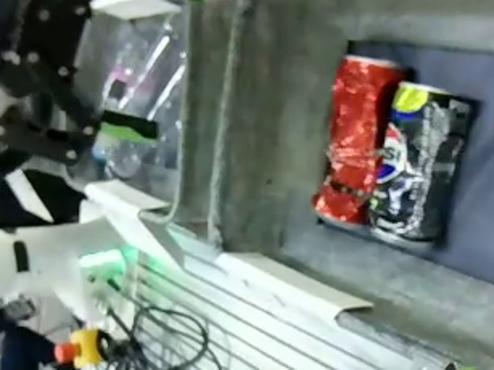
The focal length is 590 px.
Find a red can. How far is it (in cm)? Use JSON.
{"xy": [367, 81], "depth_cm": 41.8}
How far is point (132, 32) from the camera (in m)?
0.703
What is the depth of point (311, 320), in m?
0.752
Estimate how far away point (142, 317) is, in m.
1.042
